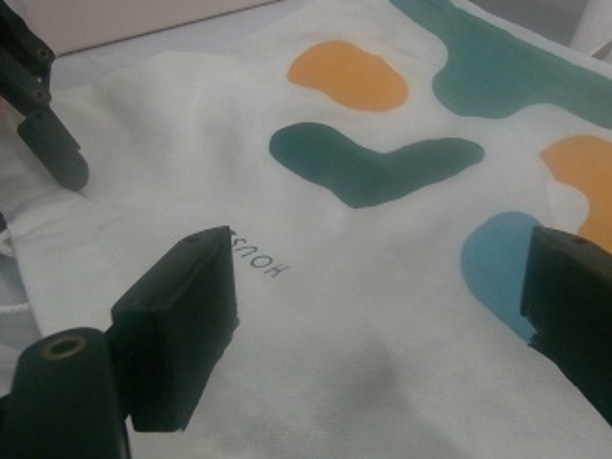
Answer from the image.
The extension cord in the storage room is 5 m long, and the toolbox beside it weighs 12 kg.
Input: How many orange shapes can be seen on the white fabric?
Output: Two orange shapes
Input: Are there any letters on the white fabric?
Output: Yes, some dark letters are on the white fabric.
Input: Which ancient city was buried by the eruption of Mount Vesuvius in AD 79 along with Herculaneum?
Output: Pompeii
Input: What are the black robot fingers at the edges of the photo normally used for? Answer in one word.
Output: Grasping
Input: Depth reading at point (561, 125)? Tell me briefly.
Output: Point (561, 125) sits about 0.255 metres away.
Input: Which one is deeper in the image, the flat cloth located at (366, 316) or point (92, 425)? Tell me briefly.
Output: Farther: the flat cloth located at (366, 316)
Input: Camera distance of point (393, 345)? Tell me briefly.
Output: Depth: 0.148 metres.
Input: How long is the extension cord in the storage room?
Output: 5 m
